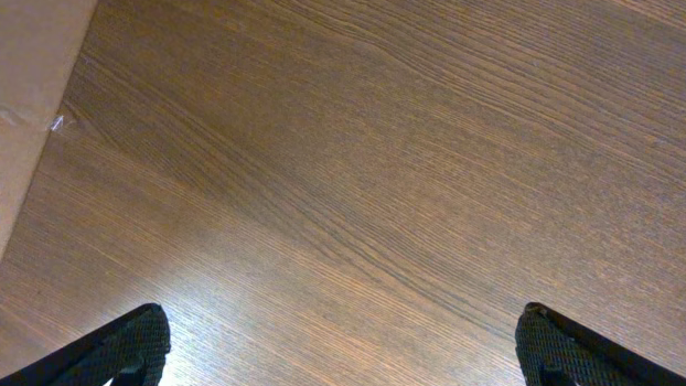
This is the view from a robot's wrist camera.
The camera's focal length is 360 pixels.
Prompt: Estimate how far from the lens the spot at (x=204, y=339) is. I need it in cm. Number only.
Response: 33.1

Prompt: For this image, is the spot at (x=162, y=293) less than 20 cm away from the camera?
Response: no

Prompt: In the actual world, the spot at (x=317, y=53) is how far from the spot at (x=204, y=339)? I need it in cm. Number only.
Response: 27.7

